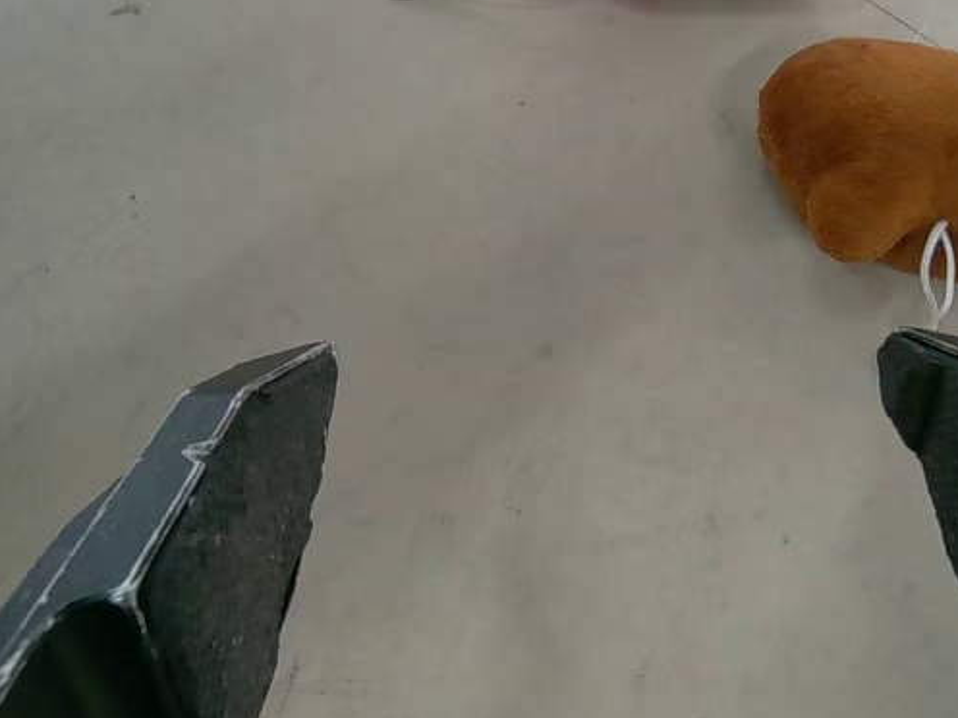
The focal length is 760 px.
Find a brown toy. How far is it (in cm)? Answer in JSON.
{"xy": [889, 138], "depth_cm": 20.7}
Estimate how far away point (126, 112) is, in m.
0.223
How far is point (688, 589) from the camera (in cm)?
18.1
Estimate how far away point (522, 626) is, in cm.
17.2
